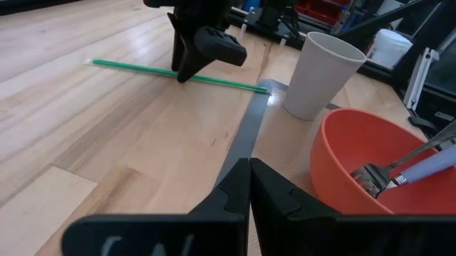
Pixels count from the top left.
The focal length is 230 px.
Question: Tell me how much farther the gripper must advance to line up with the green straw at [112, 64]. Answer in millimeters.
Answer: 241 millimeters

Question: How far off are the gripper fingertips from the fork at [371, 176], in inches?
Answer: 7.5 inches

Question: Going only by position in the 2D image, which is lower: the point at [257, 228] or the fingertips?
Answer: The point at [257, 228]

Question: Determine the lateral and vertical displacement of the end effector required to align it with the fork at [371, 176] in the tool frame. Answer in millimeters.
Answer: 137 millimeters right, then 71 millimeters down

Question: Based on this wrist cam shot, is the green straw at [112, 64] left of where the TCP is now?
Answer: Yes

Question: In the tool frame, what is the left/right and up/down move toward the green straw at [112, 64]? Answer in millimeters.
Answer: 177 millimeters left, then 33 millimeters up

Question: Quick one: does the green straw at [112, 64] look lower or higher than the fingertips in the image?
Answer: Higher

